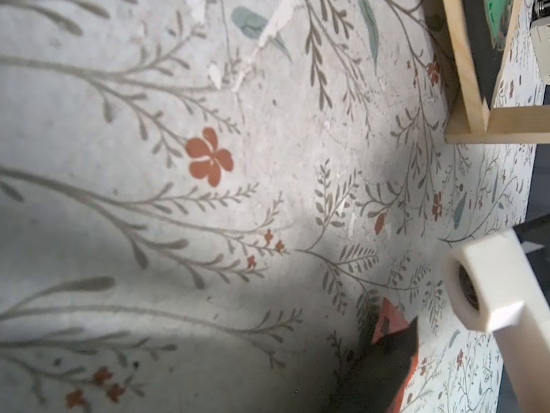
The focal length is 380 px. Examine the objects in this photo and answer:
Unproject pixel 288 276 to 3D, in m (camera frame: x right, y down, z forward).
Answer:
(0.005, 0.024, 0.132)

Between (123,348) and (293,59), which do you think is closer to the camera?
(123,348)

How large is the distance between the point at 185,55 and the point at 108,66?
0.019m

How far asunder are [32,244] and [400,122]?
6.37 inches

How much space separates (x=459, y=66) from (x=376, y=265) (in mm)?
105

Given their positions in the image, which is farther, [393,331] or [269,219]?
[393,331]

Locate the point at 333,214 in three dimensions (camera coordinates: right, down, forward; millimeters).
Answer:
(24, 4, 150)

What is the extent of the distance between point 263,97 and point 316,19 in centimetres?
3.7

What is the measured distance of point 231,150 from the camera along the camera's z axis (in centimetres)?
11.1

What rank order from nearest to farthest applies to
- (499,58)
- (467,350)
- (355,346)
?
(355,346) → (499,58) → (467,350)

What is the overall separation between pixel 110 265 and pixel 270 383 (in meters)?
0.070

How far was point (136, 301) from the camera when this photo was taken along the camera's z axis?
93 mm

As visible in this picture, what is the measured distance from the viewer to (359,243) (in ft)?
0.547

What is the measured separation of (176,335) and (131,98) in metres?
0.055

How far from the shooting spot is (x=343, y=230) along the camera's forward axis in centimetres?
15.7

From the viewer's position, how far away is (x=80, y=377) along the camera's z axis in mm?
84

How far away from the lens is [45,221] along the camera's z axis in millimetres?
79

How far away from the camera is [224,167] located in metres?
0.110

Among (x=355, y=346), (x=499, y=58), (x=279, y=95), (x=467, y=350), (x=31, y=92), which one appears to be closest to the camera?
(x=31, y=92)

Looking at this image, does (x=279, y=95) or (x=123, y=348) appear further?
(x=279, y=95)

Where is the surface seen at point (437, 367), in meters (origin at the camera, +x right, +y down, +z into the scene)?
(0.125, 0.116, 0.268)

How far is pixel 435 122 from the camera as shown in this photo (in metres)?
0.222

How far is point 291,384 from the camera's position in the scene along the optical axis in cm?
13.8
